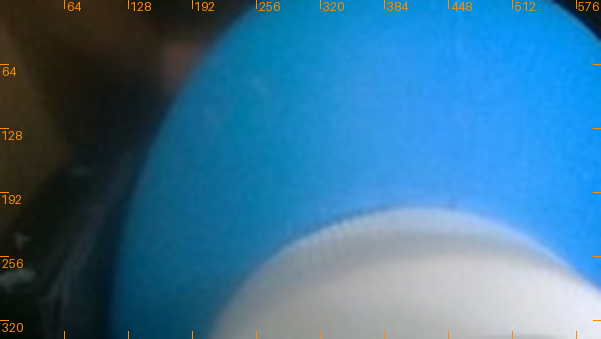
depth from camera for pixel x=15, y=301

0.066 metres.

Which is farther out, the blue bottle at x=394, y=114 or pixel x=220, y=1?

Pixel x=220, y=1.

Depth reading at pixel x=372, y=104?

0.069 metres.

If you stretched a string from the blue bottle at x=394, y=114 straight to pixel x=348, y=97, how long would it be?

0.004 metres.

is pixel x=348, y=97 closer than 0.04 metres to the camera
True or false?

False.

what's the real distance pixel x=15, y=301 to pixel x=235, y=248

0.020 metres.

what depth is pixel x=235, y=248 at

0.069 metres.

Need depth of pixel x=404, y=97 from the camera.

0.069 metres.

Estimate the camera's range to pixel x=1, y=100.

0.081 metres.

